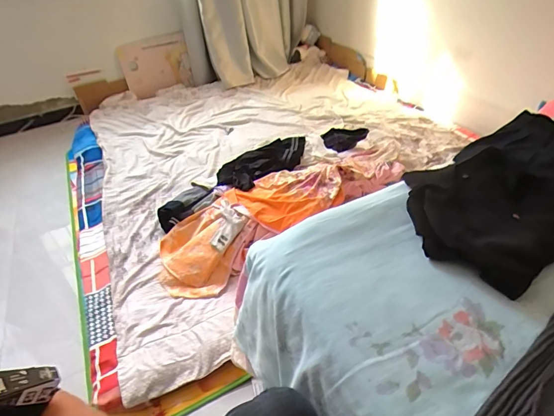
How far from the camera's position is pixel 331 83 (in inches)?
93.32

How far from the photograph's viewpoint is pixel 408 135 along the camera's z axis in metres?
1.749

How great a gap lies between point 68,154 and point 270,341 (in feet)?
6.118

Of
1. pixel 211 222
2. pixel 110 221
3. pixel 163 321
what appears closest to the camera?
pixel 163 321

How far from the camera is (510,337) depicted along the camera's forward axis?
51.4cm

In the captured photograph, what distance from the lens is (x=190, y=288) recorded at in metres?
1.179

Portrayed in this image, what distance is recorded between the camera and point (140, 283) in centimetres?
121.2

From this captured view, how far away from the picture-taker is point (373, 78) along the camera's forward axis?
2232 millimetres

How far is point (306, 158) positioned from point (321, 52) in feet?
4.043

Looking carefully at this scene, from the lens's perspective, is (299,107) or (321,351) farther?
(299,107)

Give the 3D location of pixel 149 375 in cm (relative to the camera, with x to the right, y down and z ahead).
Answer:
(-33.3, 43.8, 94.5)

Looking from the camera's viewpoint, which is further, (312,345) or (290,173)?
(290,173)

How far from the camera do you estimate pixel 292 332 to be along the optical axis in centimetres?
58.0

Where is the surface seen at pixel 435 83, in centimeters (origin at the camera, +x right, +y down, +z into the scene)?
(85.7, -67.2, 194.8)

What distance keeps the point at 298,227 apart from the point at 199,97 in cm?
183.2

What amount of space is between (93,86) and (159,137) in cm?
60.5

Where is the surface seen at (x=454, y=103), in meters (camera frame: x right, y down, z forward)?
(0.919, -0.543, 1.872)

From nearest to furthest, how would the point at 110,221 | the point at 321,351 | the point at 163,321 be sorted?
the point at 321,351 → the point at 163,321 → the point at 110,221

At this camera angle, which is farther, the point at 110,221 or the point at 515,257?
the point at 110,221

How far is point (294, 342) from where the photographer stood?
575 millimetres

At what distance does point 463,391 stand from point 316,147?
1201 millimetres

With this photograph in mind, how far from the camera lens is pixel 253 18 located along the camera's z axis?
2.627 m

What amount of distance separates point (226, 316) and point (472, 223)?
2.334 feet
